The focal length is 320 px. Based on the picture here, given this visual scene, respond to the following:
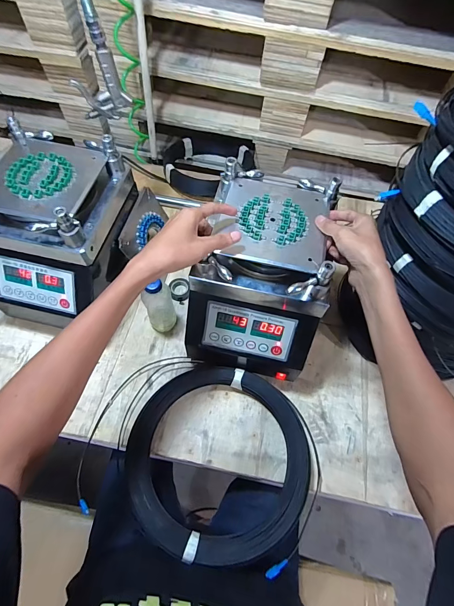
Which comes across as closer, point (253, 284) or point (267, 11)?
point (253, 284)

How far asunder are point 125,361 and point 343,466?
18.61 inches

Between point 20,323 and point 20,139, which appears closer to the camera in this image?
point 20,139

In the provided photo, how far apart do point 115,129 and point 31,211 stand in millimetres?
648

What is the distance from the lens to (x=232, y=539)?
1.626 ft

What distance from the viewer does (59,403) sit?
13.19 inches

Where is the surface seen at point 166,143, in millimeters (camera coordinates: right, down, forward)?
(-202, -527, 1062)

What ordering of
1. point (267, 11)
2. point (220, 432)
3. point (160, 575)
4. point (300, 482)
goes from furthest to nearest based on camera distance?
1. point (267, 11)
2. point (220, 432)
3. point (300, 482)
4. point (160, 575)

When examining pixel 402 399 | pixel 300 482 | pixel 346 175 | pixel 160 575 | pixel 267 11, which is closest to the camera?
pixel 402 399

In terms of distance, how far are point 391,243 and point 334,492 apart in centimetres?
44.5

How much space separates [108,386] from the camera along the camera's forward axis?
0.647 metres

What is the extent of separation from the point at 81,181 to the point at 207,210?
0.820ft

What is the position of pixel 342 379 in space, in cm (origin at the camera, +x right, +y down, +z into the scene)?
(24.2, 16.0, 67.4)

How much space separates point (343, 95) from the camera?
804 mm

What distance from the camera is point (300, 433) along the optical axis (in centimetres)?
56.2

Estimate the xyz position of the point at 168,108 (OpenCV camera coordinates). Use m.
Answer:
(-0.170, -0.566, 0.936)

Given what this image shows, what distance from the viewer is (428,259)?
44.0 centimetres

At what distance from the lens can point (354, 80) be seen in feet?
2.692

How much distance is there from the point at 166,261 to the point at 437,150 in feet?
1.207

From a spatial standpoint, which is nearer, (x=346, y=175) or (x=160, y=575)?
(x=160, y=575)

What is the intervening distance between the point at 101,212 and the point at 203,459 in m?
0.481

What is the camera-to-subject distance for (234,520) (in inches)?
23.65

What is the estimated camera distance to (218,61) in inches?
32.68
